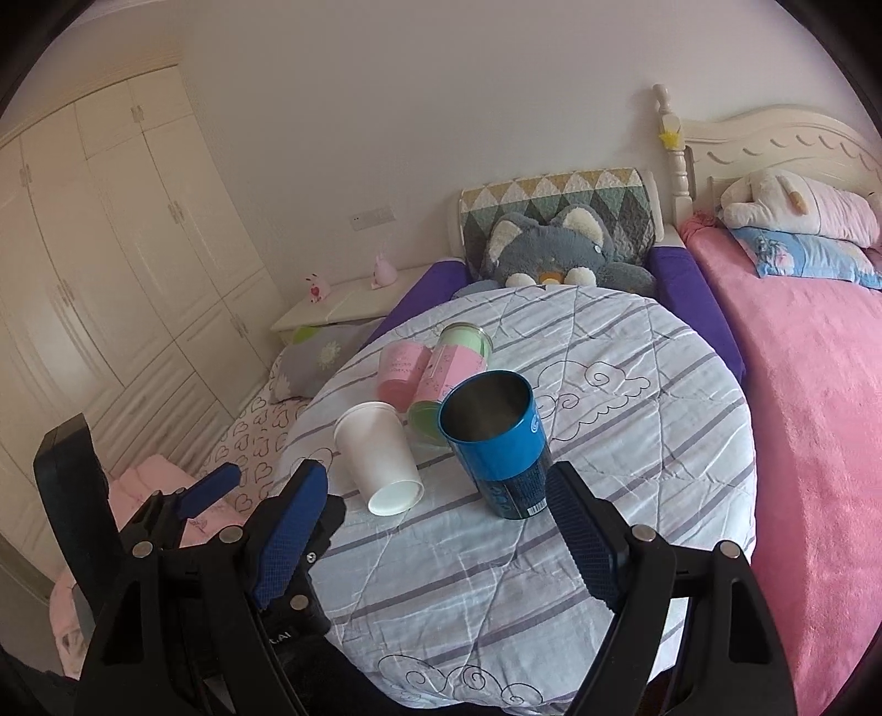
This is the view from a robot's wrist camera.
the paper cup at <369, 433> physical width: 5.9 centimeters.
the blue can at <488, 418> / the paper cup at <369, 433> distance: 11.6 centimeters.
the grey plush at <534, 249> or the striped quilt farther away: The grey plush.
